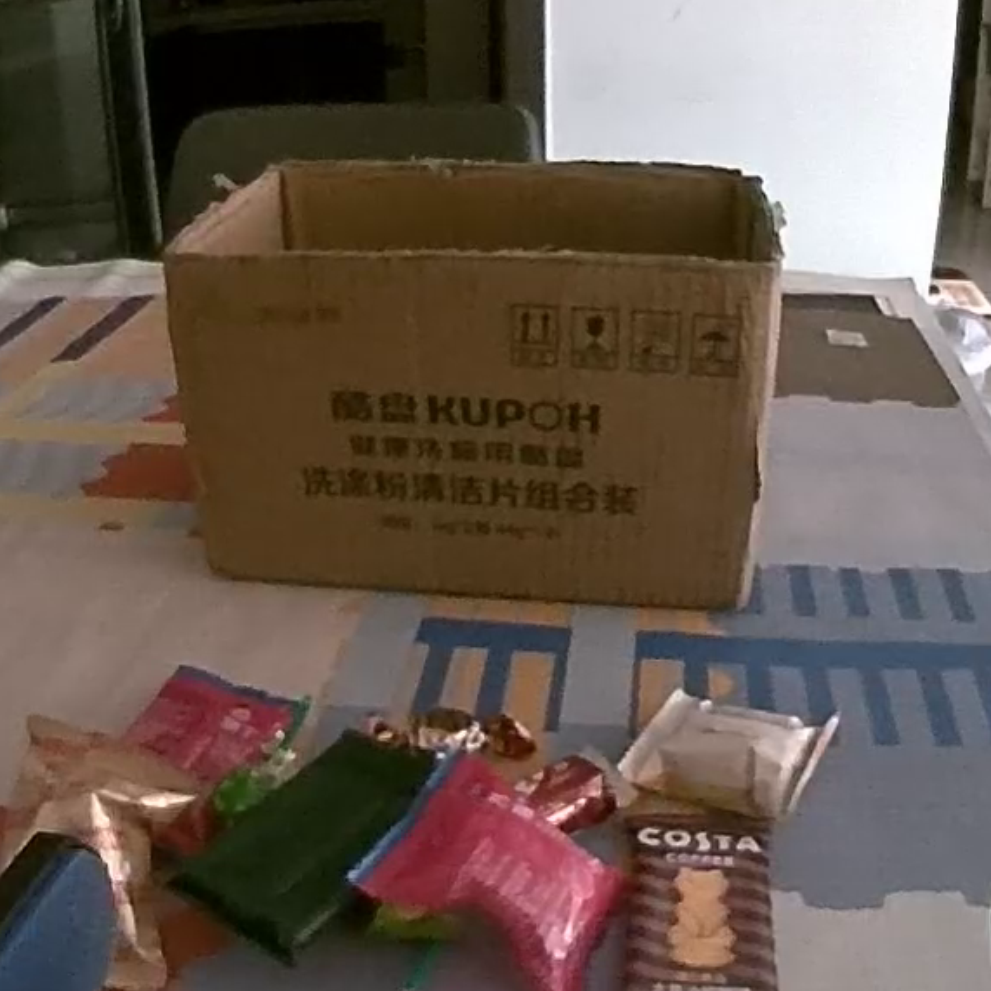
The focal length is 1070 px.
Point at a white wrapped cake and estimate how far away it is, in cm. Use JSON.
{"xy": [728, 752], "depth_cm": 33.7}
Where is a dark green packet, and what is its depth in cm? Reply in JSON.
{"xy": [302, 842], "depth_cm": 30.0}
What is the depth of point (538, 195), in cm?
49.7
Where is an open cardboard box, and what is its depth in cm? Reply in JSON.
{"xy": [481, 408], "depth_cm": 40.0}
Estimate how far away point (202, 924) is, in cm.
30.2
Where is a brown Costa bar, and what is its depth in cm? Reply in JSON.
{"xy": [702, 943], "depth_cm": 28.8}
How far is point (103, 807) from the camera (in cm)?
29.3
